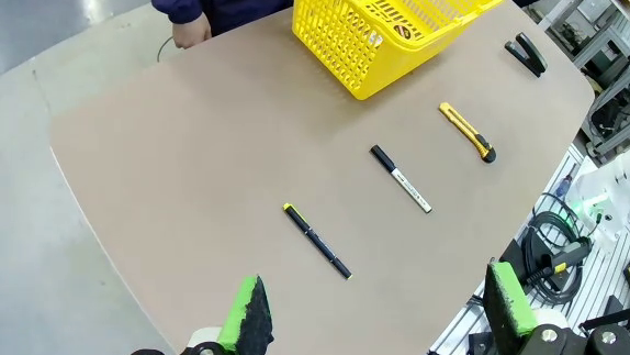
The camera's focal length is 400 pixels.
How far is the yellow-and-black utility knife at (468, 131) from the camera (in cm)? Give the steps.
Physical size ≈ 14.5 cm
Endpoints: (443, 102), (493, 160)
Size in the image = √((493 − 443)² + (160 − 102)²) = 77 px
Distance = focal length × physical size / size in the image = 400 × 14.5 / 77 = 75.3 cm
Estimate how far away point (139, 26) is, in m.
1.658
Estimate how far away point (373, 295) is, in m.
0.526
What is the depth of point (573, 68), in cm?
102.2
